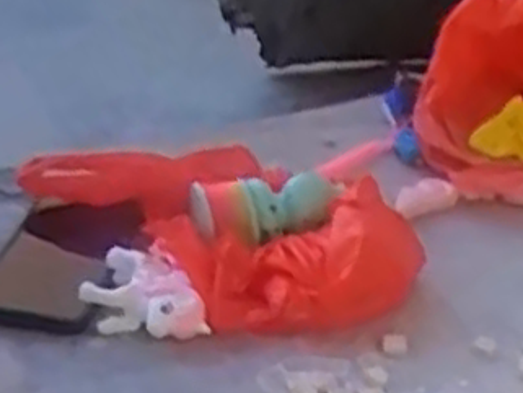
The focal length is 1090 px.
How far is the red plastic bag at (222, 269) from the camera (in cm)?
78.3
